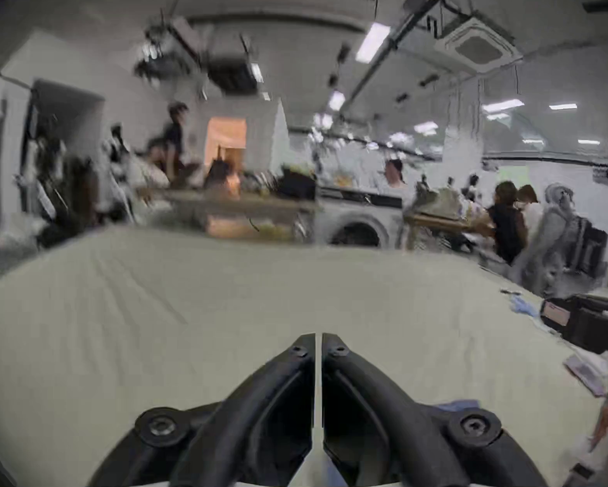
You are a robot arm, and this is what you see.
closest between the spot at (247, 228) and the spot at (387, 364): the spot at (387, 364)
foreground pick, the spot at (466, 102) vs the spot at (286, 78): the spot at (466, 102)
camera-to-spot at (328, 309) distance: 0.5 metres
closer: the spot at (422, 259) or the spot at (234, 70): the spot at (422, 259)
